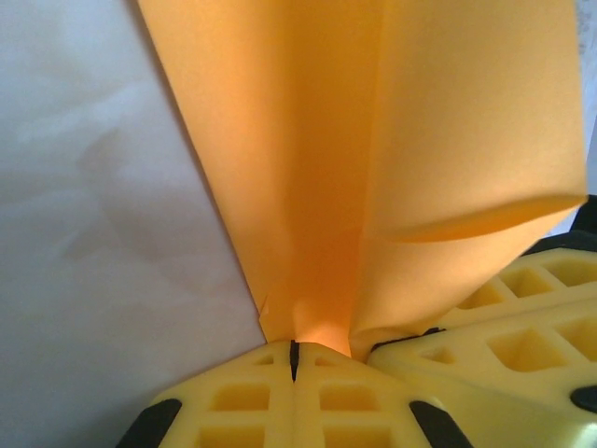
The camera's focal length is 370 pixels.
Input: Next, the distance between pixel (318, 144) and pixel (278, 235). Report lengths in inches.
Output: approx. 0.8 inches
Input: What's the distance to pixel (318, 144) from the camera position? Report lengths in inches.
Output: approx. 2.7 inches
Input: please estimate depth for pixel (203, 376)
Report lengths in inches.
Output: approx. 2.8 inches
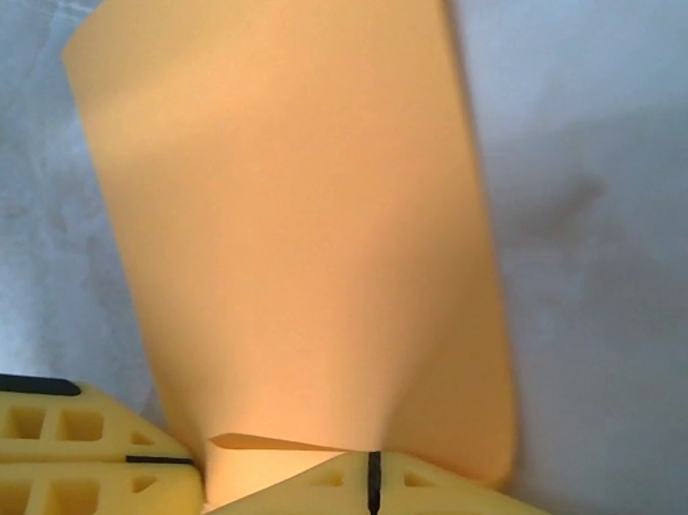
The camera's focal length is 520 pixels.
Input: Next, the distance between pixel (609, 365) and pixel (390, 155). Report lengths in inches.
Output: approx. 1.8 inches
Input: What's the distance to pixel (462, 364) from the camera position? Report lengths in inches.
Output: approx. 3.2 inches
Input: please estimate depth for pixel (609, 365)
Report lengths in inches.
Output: approx. 2.6 inches
